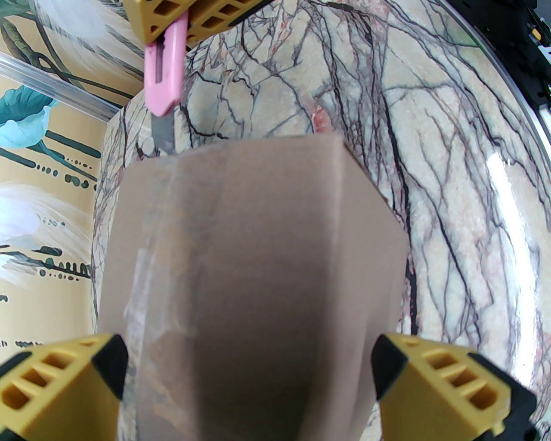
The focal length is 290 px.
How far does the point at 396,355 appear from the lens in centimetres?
7.4

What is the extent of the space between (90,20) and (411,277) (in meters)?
0.657

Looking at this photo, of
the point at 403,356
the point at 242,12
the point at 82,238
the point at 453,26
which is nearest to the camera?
the point at 403,356

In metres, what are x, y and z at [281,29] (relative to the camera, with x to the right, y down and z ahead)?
(0.045, -0.263, 0.349)

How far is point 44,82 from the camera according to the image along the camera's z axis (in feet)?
1.610

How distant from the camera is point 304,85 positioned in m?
0.301

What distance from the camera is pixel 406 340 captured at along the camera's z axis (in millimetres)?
77

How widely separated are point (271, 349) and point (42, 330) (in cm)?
54.0

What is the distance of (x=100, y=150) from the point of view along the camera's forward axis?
633mm

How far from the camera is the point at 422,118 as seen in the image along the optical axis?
214 millimetres

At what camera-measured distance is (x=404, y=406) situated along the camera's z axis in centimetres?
6.2

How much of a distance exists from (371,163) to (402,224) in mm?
62

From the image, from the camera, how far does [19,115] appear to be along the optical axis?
1.454ft

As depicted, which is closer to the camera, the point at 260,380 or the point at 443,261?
the point at 260,380

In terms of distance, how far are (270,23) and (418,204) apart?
13.40 inches

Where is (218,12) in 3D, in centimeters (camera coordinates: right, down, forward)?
(-1.6, -9.8, 11.5)

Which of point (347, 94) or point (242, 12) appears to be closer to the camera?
point (242, 12)
